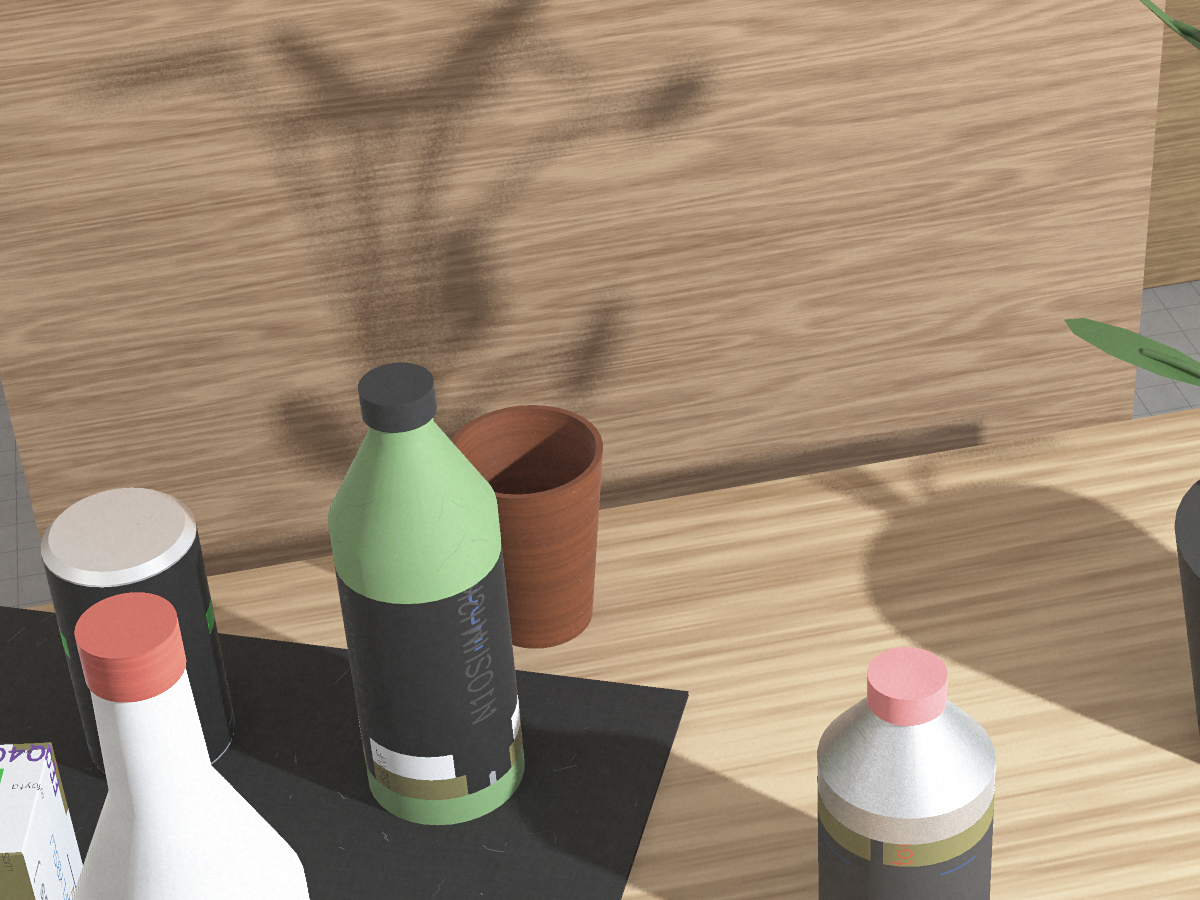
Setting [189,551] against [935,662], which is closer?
[935,662]

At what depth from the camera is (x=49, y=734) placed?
114.4 centimetres

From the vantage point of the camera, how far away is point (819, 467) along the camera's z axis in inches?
66.86

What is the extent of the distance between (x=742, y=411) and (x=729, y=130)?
211 millimetres

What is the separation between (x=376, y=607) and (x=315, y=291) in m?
0.558

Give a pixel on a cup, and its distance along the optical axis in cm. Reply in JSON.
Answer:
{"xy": [544, 520], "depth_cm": 112.1}

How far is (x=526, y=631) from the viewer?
116.9 centimetres

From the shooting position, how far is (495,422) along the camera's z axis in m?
1.165

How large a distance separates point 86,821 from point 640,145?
60.8cm

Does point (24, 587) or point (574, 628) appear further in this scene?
point (24, 587)

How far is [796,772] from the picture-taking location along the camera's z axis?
1.098m

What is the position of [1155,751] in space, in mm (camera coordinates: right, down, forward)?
(243, 132, 1095)

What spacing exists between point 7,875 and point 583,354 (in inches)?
27.62

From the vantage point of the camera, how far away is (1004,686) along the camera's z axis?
3.724 feet

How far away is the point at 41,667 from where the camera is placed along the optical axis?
46.54 inches

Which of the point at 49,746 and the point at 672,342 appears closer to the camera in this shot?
the point at 49,746

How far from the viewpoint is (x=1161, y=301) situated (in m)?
2.494

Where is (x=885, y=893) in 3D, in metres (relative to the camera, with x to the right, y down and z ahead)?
(0.110, 0.170, 0.963)
